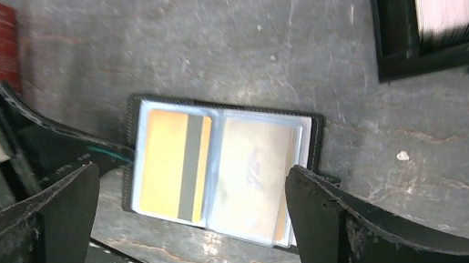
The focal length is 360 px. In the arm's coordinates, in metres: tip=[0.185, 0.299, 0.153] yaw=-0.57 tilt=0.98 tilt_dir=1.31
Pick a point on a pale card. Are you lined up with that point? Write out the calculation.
Pale card: pixel (248, 176)
Spot straight below the gripper: (263, 159)
Error right in the picture ≈ -0.012 m
Error up in the picture ≈ -0.013 m
Picture right, in the arm's axes = (cos(yaw), sin(yaw)) = (cos(-0.57), sin(-0.57)) = (0.842, -0.540)
Picture up, in the arm's axes = (-sin(yaw), cos(yaw)) = (0.540, 0.842)
Move = error right × picture right + error up × picture up = -0.012 × (0.842, -0.540) + (-0.013) × (0.540, 0.842) = (-0.017, -0.004) m
Goal = tip + move = (0.185, 0.299) + (-0.017, -0.004) = (0.168, 0.295) m
Length of the move = √((-0.017)² + (-0.004)²) = 0.017 m
Lined up (within 0.02 m)? 0.017 < 0.02, so yes
